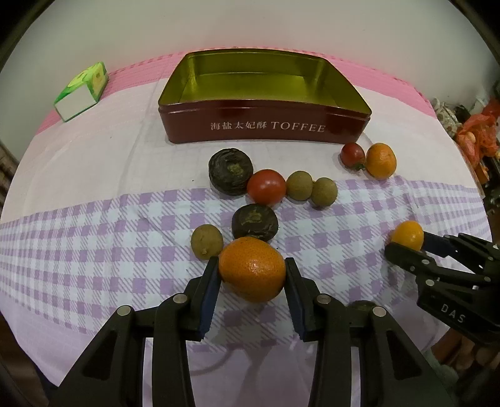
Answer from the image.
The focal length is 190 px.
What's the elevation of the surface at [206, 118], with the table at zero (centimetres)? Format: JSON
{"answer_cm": 3.0}
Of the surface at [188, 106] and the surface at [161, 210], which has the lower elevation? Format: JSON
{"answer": "surface at [161, 210]"}
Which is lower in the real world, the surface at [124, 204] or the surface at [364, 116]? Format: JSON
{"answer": "surface at [124, 204]"}
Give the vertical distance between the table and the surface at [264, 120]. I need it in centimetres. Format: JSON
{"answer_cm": 2.6}
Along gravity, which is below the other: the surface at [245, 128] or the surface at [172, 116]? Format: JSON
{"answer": "surface at [245, 128]"}
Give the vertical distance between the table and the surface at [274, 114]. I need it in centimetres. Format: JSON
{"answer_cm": 3.4}
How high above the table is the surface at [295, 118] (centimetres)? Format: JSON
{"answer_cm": 3.1}
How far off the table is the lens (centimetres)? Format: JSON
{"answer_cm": 14.6}
